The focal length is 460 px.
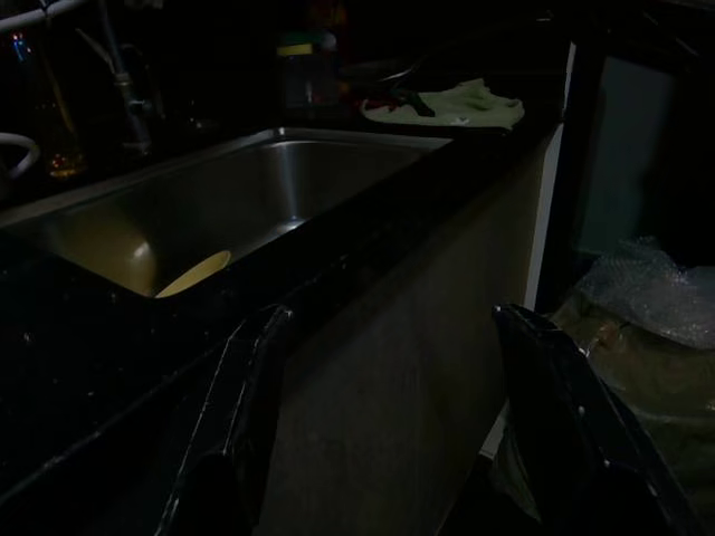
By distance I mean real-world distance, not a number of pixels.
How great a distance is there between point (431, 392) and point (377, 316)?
0.758ft

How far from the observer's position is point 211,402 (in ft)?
0.243

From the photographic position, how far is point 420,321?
0.521 m

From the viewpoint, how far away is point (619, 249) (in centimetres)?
98.1

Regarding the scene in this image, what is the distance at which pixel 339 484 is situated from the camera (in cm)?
44.9

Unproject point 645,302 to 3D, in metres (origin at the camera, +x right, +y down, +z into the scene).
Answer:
(0.505, 0.068, 0.819)

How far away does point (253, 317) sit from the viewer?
0.099 metres

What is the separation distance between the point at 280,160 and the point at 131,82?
0.826 feet

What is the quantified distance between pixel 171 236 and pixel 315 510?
1.452 feet

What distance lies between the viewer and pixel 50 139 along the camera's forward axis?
562 mm

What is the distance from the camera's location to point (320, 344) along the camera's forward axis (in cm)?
35.8

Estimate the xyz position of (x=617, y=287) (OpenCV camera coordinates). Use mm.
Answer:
(485, 45, 874)

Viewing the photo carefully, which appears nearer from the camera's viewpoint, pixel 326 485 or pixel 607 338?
pixel 326 485

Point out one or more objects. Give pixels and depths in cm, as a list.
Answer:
- green cloth [463, 103]: 78.1 cm

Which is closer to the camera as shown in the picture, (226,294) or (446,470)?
(226,294)

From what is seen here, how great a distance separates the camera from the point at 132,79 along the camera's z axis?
0.644 m

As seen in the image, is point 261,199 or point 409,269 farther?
point 261,199
